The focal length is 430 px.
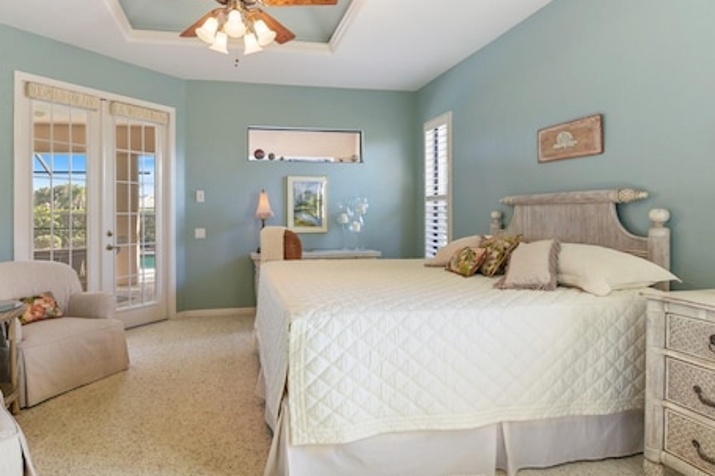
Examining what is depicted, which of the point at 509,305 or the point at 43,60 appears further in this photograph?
the point at 43,60

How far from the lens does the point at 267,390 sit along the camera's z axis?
2184 millimetres

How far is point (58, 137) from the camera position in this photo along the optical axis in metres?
3.64

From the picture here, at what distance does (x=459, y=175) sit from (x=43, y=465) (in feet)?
12.9

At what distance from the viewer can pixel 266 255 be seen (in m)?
4.20

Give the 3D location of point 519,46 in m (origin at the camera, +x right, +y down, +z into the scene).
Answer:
(1.27, -1.54, 3.50)

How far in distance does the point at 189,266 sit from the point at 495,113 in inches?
141

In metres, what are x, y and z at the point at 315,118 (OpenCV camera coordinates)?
(-0.53, -1.45, 5.10)

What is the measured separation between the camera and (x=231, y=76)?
4644 millimetres

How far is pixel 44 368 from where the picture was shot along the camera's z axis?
262 cm

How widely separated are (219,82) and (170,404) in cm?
359

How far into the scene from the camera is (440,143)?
4872 mm

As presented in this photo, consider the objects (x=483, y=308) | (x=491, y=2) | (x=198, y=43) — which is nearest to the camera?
(x=483, y=308)

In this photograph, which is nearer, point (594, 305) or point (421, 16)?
point (594, 305)

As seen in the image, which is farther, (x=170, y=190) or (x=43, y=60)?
(x=170, y=190)

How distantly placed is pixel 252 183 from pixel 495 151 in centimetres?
268

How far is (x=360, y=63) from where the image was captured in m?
4.31

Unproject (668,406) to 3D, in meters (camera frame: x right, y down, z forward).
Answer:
(1.27, 0.68, 1.94)

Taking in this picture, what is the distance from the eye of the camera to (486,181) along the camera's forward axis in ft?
13.2

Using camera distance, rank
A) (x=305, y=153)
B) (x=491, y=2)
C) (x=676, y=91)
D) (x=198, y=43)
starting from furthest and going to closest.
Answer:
(x=305, y=153)
(x=198, y=43)
(x=491, y=2)
(x=676, y=91)

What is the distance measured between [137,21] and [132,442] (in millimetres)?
3407

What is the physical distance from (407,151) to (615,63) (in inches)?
114

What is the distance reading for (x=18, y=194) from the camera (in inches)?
132
